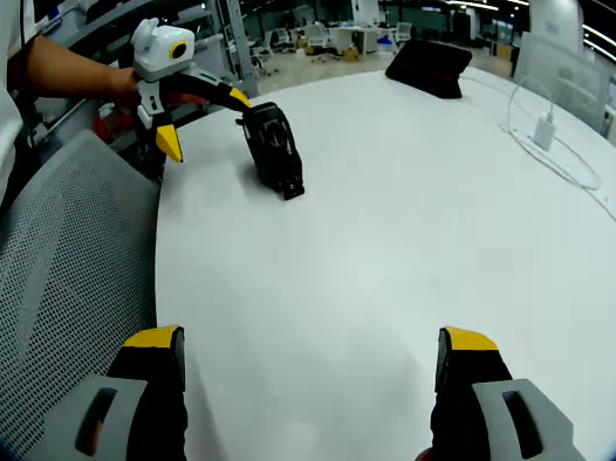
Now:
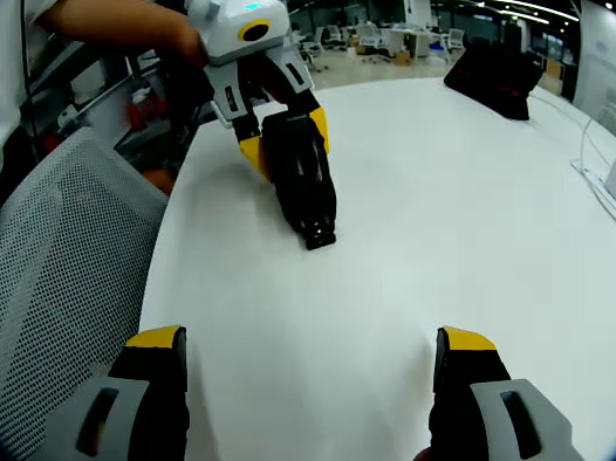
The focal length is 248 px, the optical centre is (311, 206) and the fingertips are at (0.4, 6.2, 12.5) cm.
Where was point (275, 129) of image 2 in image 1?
[252, 117]
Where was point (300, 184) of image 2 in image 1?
[277, 155]
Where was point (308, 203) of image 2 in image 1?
[284, 168]
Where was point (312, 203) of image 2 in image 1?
[286, 168]
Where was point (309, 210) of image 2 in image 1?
[285, 173]
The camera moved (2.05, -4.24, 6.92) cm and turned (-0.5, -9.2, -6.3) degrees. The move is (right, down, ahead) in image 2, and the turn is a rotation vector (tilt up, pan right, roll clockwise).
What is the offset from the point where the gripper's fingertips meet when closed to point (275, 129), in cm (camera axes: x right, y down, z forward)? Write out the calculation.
Match in image 1: (252, 117)
Lens distortion: too large to triangulate
Depth ≈ 19.5 cm
Right of the camera ≈ -3.0 cm
Down from the camera ≈ -6.4 cm
Offset = (right, down, depth) - fingertips = (-3.0, -6.4, 19.5) - (0.4, 6.2, 12.5) = (-3.4, -12.6, 7.0) cm
Between the fingers? no
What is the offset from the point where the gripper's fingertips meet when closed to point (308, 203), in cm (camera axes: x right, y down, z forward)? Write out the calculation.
Match in image 1: (284, 168)
Lens distortion: small
Corrected for the turn = (284, 168) rotated by (0.5, 9.2, 6.3) degrees = (328, 165)
Disparity in y = 165 - 203 = -38 px
Pixels from centre = 165 - 206 = -41 px
Depth = (focal length * move down - pixels from centre * move ahead) / disparity = (248 * (-4.24) - (-41) * 6.92) / (-38) = (-1051.52 - (-283.72)) / (-38) = -767.8 / (-38) = 20.2 cm
Right of the camera = (x - centre x) * depth / focal length = (308 - 311) * 20.2 / 248 = -0.2 cm
Down from the camera = (y - centre y) * depth / focal length = (203 - 206) * 20.2 / 248 = -0.2 cm
Offset = (right, down, depth) - fingertips = (-0.2, -0.2, 20.2) - (0.4, 6.2, 12.5) = (-0.6, -6.4, 7.7) cm
Between the fingers? no
